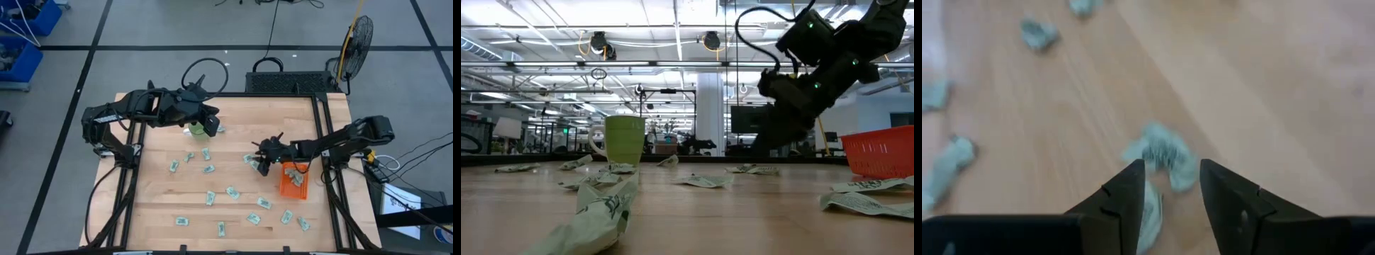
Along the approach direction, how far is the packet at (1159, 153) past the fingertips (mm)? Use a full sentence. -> In the gripper's forward direction, the gap from the tips to the packet at (1159, 153) measures 44 millimeters.
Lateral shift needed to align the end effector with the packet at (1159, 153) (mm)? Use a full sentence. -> The lateral shift required before the jaws line up with the packet at (1159, 153) is 4 millimeters left.
